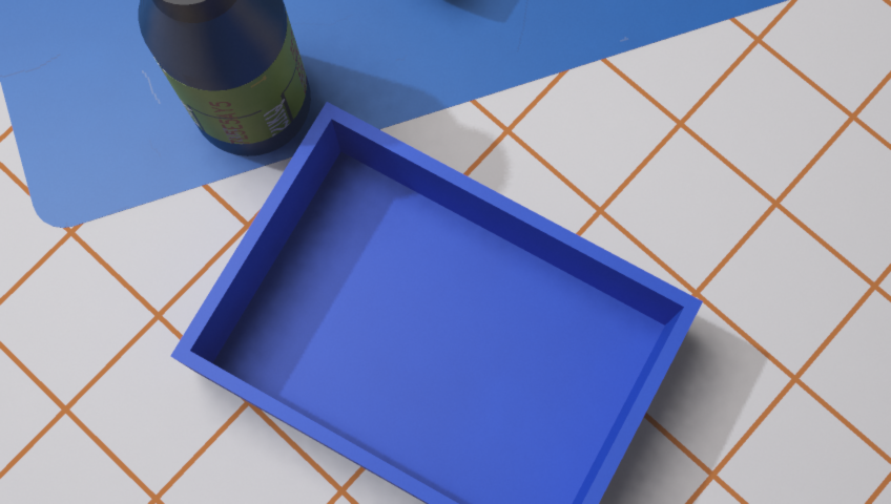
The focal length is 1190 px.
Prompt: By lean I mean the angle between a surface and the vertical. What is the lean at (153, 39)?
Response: 24°.

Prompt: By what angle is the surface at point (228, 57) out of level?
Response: 66°.

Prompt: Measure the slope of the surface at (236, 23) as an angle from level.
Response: 66°.

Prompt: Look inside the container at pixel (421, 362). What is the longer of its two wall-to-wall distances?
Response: 14.0 centimeters.

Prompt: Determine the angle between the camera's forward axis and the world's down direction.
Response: 13°.

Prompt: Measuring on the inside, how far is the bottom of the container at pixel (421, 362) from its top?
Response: 3.7 centimeters.

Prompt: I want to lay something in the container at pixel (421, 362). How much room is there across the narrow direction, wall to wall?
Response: 9.5 centimeters.

